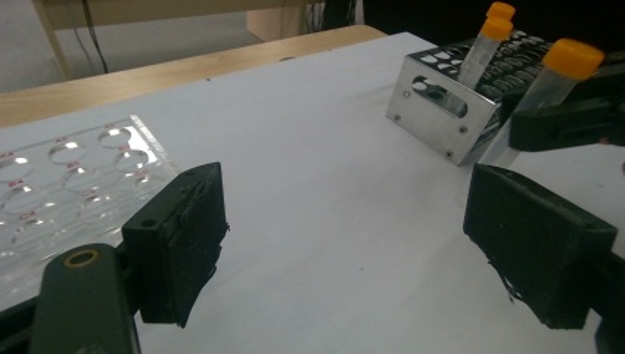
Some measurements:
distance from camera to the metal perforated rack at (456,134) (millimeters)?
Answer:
Depth: 312 mm.
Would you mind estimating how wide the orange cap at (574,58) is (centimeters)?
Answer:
Maybe 2.2 cm.
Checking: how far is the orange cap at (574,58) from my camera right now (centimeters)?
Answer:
About 14.7 cm.
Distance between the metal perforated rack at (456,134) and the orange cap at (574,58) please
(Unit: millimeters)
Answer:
Looks like 166 mm.
